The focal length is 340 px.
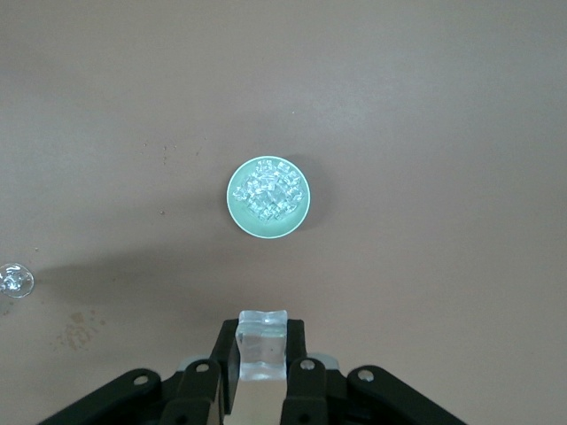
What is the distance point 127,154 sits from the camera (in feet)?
1.95

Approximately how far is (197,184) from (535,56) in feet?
1.94

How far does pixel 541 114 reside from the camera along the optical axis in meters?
0.56

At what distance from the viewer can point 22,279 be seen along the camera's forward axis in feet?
2.12

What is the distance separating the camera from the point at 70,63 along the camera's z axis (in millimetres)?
566

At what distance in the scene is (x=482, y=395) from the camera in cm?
66.9

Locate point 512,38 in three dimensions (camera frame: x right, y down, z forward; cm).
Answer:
(35.8, -27.7, 53.5)

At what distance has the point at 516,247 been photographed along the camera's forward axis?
604mm

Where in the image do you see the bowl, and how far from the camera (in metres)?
[236, 212], 0.567 metres

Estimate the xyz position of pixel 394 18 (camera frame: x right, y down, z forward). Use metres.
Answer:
(0.172, -0.309, 0.536)

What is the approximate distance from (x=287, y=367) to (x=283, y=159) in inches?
17.26

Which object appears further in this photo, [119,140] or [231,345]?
[119,140]

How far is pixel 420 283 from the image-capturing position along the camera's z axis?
2.050ft

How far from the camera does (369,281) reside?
2.057 feet

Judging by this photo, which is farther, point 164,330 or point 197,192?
point 164,330

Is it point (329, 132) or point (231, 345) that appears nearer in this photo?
point (231, 345)

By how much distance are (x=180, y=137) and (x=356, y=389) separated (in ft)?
1.82

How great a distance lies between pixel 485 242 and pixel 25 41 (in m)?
0.85
